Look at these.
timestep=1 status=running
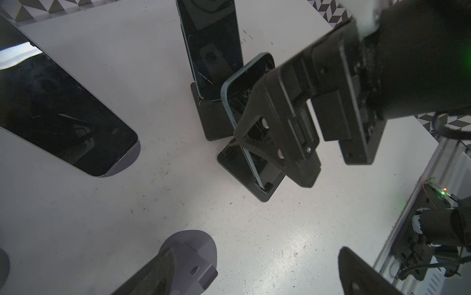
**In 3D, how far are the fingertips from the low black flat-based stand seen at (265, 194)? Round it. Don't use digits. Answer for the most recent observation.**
twenty centimetres

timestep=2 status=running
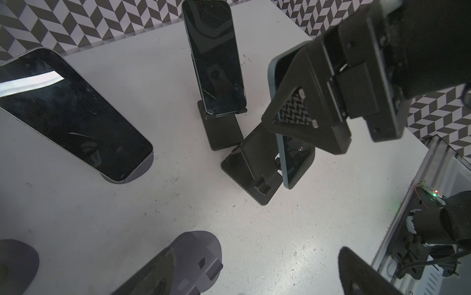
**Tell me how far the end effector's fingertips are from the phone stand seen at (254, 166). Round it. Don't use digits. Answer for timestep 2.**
sixteen centimetres

